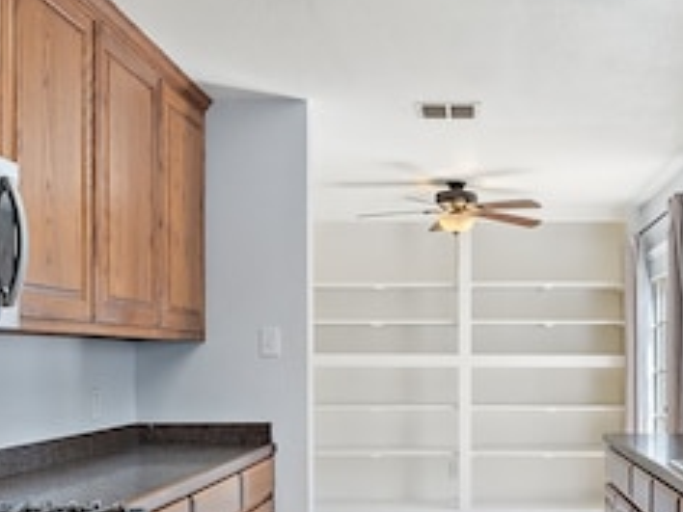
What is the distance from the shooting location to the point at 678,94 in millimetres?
3664

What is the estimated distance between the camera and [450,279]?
22.6 feet

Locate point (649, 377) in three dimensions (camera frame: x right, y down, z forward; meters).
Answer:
(2.21, 0.87, 6.20)

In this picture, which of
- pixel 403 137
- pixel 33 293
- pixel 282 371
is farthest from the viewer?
pixel 403 137

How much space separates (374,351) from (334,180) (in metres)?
1.64

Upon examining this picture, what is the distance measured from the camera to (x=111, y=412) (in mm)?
3805

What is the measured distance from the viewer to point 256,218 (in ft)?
13.3

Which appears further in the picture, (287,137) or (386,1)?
(287,137)

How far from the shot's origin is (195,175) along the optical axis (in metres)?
3.98

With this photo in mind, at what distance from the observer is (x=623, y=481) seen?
364cm

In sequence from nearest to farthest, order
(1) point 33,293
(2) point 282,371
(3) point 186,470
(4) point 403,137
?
(1) point 33,293
(3) point 186,470
(2) point 282,371
(4) point 403,137

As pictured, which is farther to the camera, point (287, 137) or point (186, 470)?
point (287, 137)

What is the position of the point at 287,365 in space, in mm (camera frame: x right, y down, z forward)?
(-212, 478, 3939)

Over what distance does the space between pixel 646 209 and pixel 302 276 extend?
3245 mm

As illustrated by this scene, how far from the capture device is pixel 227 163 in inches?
161

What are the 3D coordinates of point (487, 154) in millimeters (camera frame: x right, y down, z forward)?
(815, -547, 4959)

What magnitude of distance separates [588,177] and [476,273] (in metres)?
1.54

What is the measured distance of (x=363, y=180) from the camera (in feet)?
19.0

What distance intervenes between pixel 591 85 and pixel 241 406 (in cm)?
198

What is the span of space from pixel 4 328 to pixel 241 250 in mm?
1796

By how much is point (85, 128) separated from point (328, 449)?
434 centimetres

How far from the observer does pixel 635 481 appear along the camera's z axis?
334 centimetres

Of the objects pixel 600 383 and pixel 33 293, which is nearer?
pixel 33 293
